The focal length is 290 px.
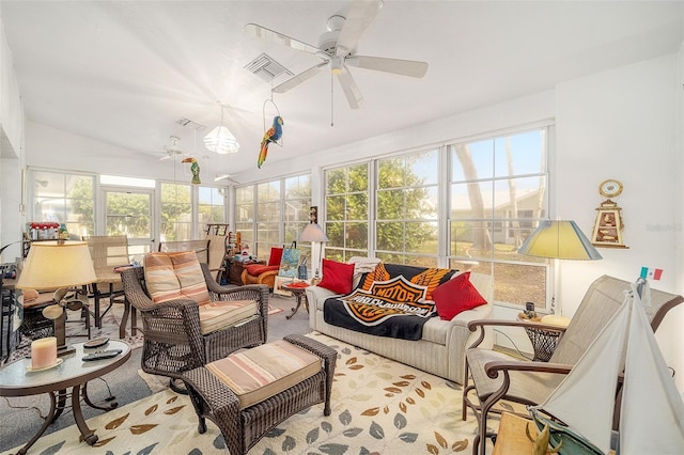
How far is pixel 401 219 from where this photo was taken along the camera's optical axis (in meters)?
4.10

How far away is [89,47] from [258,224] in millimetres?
4544

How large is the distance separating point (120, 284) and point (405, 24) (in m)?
4.39

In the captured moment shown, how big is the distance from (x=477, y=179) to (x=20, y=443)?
13.8 ft

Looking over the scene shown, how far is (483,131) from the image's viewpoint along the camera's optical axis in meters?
3.23

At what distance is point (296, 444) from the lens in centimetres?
168

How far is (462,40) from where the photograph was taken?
2145 millimetres

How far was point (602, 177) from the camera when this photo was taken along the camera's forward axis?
2.48 m

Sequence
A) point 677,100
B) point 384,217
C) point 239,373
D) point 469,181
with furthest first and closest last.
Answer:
point 384,217 > point 469,181 > point 677,100 > point 239,373

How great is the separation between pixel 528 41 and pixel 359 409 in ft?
9.41

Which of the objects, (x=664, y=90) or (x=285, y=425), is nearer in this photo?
(x=285, y=425)

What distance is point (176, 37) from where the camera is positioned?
7.88ft

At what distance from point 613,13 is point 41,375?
3904mm

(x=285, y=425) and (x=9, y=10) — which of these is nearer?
(x=285, y=425)

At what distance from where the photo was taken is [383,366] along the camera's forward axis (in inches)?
102

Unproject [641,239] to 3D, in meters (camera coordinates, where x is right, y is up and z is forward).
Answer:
(2.38, -0.10, 2.32)

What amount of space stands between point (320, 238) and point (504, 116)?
2594 millimetres

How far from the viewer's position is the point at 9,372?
1531 millimetres

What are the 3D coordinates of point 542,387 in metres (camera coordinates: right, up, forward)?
(1.08, -0.86, 1.58)

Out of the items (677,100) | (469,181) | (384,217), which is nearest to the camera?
(677,100)

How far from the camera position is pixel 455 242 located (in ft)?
11.7

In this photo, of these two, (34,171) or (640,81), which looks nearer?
(640,81)

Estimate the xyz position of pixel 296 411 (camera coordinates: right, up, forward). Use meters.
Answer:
(-0.26, -1.06, 1.68)
